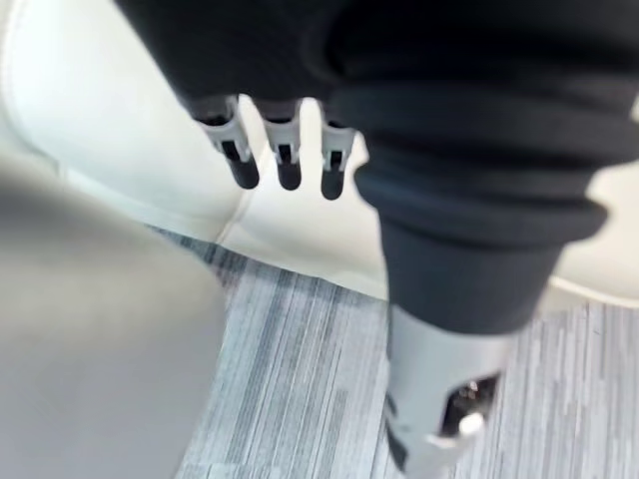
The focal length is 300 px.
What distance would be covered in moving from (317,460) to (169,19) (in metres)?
0.656

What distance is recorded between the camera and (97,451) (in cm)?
11.9

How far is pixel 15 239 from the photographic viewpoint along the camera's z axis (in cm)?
12.1

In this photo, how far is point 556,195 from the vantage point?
0.051m

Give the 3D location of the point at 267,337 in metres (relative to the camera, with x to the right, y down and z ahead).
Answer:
(-0.107, 0.159, 0.536)

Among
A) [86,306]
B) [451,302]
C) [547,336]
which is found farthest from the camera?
[547,336]

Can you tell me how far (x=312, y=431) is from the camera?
0.551m

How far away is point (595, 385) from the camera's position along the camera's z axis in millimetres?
889

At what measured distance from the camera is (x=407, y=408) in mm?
98

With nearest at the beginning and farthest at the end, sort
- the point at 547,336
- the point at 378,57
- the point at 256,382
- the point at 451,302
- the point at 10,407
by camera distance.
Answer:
the point at 378,57 → the point at 451,302 → the point at 10,407 → the point at 256,382 → the point at 547,336

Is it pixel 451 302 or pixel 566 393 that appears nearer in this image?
pixel 451 302

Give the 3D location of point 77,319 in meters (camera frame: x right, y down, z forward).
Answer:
(-0.103, 0.029, 0.123)

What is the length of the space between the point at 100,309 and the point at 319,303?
0.465 m

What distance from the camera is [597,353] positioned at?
90.5cm

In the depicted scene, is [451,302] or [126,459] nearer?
[451,302]

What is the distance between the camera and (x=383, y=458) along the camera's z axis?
602 millimetres

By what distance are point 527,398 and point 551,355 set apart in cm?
14.7

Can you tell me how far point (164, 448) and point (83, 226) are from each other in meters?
0.111

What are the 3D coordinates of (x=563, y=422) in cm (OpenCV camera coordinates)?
(65.0, 47.8, 82.0)

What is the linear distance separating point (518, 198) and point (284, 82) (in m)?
0.047

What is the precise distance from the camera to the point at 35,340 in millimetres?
110

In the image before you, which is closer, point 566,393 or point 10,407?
point 10,407

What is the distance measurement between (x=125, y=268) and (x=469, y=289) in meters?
0.159
